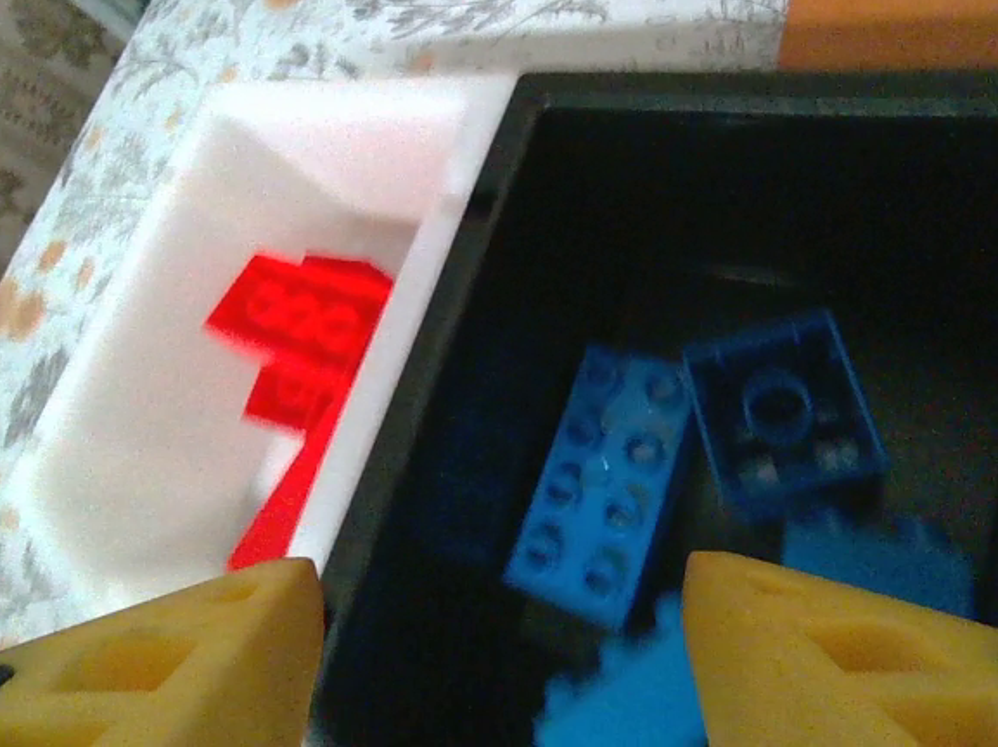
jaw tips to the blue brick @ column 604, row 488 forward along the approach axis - 6.4 centimeters
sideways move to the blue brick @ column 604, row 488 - 2.6 centimeters to the right
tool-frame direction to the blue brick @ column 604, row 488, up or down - down
